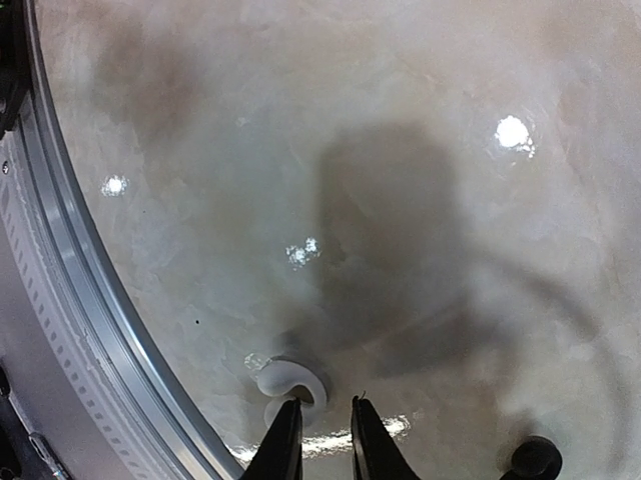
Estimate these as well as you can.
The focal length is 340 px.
Question: Is the white earbud at column 291, row 380 or the spot at pixel column 180, row 365 the nearer one? Answer in a sentence.
Answer: The white earbud at column 291, row 380 sits closer.

Question: Is it the metal rail at column 70, row 331 or the black earbud at column 533, row 459 that's closer to the camera? Answer in a sentence.
Answer: It looks like the black earbud is nearer.

Question: How far does the spot at pixel column 454, row 277 sit from the white earbud at column 291, row 380? A rough figure will do. Answer in a sentence.
Answer: It comes to 6 cm.

Question: How far off is the spot at pixel column 81, row 368 from whoever took this picture? A rough figure will do. Tell me briefly.
Answer: 18 cm from the camera.

Question: Distance of the spot at pixel column 65, row 127 relative to the metal rail at column 70, row 331? A rough figure will do. Tell me briefly.
Answer: Approximately 13 cm.

Question: How far does the camera sit from the spot at pixel column 454, row 277? A rough figure will do. Tell me briefly.
Answer: Approximately 9 cm.

Question: Has the spot at pixel column 65, row 127 got more than 32 cm of space between it and the camera? (Y/N)
Answer: N

